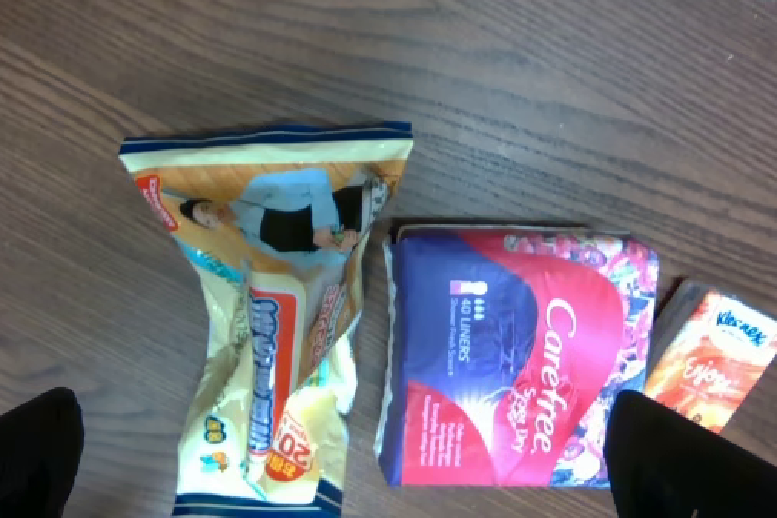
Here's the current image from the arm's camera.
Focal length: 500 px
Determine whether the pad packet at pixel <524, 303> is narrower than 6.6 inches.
yes
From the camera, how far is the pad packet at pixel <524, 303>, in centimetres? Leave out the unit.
22.7
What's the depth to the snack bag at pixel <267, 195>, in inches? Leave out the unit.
8.6
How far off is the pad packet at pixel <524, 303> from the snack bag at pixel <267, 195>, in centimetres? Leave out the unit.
12.5
